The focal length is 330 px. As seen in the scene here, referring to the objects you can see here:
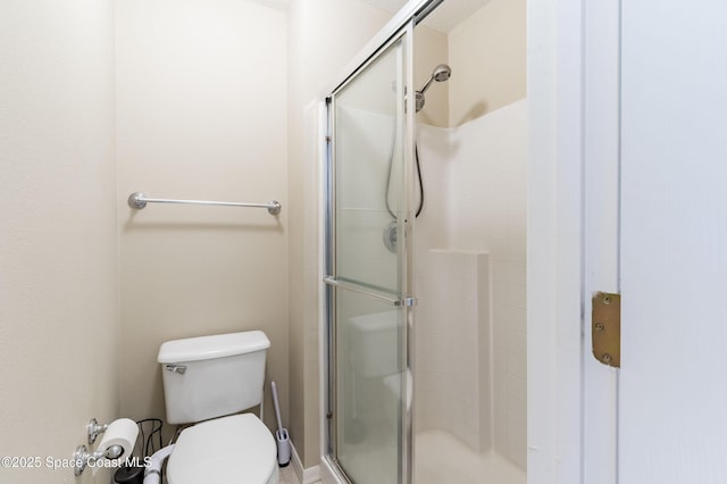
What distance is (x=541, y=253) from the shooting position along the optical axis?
0.51m

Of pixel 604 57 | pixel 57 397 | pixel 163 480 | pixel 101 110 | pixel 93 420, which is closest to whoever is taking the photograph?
pixel 604 57

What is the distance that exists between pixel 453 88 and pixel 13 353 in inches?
79.8

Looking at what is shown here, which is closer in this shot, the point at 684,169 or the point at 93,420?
the point at 684,169

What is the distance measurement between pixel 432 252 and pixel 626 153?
4.80 feet

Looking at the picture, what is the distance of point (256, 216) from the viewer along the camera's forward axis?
5.71 ft

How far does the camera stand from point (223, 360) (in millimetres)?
1458

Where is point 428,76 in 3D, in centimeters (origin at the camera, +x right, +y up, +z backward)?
(38, 95, -192)

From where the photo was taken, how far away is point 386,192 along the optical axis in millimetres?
1173

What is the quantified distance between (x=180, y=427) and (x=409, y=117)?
1704 millimetres

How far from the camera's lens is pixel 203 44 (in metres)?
1.63

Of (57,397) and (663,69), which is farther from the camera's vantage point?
(57,397)

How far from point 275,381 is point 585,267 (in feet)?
5.56

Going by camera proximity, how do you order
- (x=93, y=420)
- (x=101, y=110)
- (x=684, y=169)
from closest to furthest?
(x=684, y=169)
(x=93, y=420)
(x=101, y=110)

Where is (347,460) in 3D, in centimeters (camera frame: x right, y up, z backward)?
(-7, -96, -145)

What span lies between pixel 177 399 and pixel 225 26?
5.81 ft

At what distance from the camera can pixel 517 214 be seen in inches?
61.1

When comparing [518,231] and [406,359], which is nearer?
[406,359]

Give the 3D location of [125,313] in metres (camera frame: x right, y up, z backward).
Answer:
(-1.07, -0.32, -1.49)

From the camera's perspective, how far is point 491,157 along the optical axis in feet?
5.48

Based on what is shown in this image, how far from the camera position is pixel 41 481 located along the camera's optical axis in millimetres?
579

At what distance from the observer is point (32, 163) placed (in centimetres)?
59

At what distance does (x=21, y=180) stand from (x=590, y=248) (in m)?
0.89
